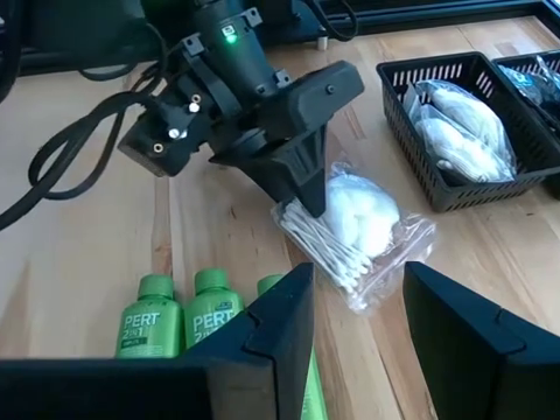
<question>In a 1x2 grid whose cells are indexed by decreasing x, which cell contains the green bottle at (x=149, y=338), column 1 or column 0?</question>
<answer>column 1</answer>
<question>To keep a tool well away from the green bottle at (x=149, y=338), on which side of the white packet at (x=366, y=237) should it wait, right or left in the image?</question>
<answer>right</answer>
<question>Turning the camera which way, left or right, would fail to move the white packet at (x=366, y=237) toward the centre of the frame?</question>
<answer>left</answer>
<question>With a dark bar growing down from the image's top, would the green bottle at (x=149, y=338) stay uncovered longer than the white packet at (x=366, y=237)?</question>
<answer>yes</answer>
